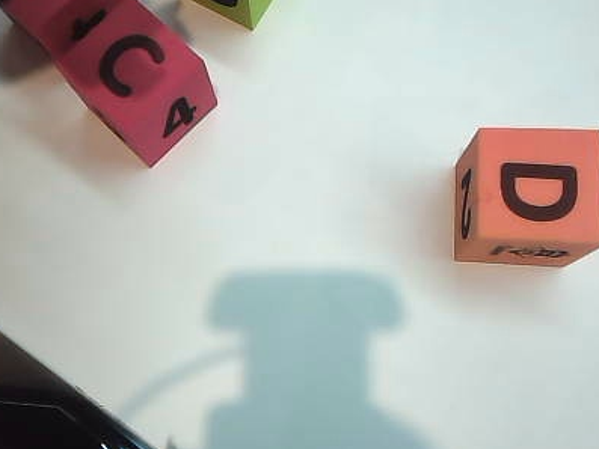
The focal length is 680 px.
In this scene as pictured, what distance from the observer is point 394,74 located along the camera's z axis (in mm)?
366

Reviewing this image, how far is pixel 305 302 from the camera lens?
338mm

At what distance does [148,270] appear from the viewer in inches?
13.51

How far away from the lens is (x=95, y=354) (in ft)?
1.09

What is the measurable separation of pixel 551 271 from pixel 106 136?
23.5 centimetres

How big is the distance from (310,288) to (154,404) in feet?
0.31

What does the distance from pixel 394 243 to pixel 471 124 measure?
74mm

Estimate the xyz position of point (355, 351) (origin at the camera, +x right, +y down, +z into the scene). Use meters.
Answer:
(0.027, 0.061, 0.332)

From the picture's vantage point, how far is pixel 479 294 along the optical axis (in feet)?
1.11

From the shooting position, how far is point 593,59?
1.198ft

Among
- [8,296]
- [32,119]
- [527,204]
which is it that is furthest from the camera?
[32,119]

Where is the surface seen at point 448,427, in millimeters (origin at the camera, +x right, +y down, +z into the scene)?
(69, 94, 323)

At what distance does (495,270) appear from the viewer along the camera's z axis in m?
0.34

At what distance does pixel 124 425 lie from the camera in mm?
325

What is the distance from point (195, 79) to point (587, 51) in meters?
0.20

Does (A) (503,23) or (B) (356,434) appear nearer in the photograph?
(B) (356,434)

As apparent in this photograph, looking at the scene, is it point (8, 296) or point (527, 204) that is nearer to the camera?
point (527, 204)

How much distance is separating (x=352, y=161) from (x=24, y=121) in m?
0.18

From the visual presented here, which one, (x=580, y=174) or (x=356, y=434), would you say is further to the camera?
(x=356, y=434)

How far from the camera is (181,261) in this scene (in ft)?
1.13

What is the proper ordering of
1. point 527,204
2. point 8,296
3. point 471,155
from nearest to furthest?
point 527,204
point 471,155
point 8,296

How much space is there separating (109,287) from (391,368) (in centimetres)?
14.5

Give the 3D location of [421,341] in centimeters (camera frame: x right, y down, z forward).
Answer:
(5.8, 5.6, 33.3)
